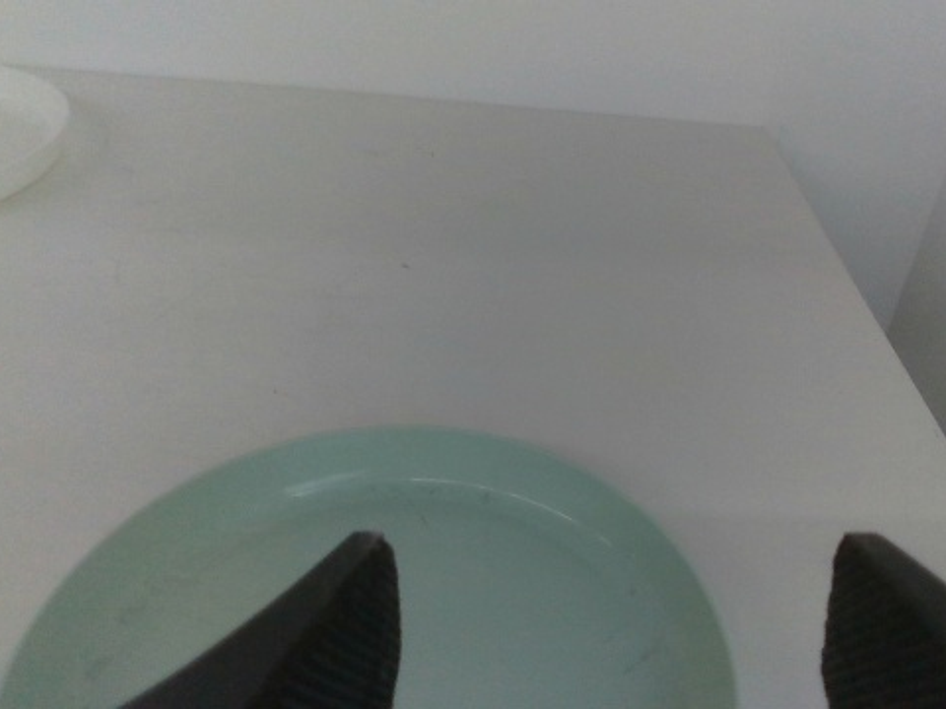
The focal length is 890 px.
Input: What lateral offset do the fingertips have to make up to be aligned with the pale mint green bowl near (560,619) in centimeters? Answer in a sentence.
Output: The lateral move that lines the hand up with the pale mint green bowl is 1.0 cm left.
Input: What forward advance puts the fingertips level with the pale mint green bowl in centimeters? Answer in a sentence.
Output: In the pointing direction, the distance still to close between the jaws and the pale mint green bowl is 12.0 cm.
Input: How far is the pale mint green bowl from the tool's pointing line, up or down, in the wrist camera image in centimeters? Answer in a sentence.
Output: For the arm to point straight at the pale mint green bowl, its up/down shift in the gripper's own frame is 9.5 cm down.
